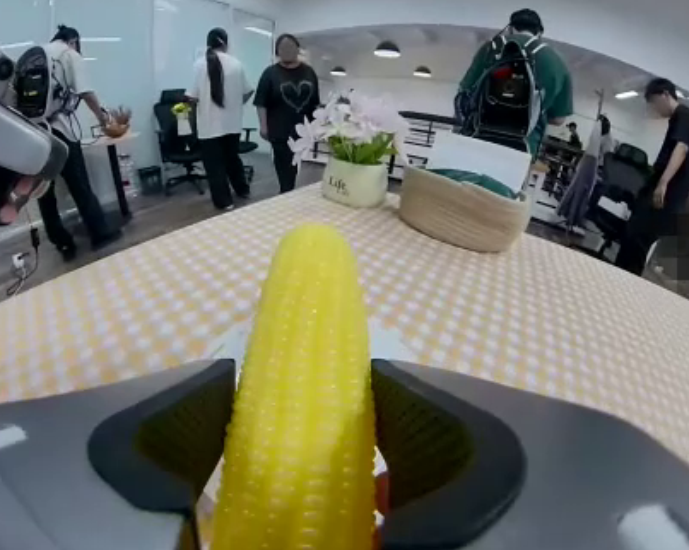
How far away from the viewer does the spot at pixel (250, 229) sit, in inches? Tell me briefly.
Estimated at 13.0 inches.
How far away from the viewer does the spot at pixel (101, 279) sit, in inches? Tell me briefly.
Estimated at 7.8 inches.
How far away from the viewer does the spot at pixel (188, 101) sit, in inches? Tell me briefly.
Estimated at 82.0 inches.
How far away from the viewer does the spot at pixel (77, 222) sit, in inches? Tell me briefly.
Estimated at 61.2 inches.
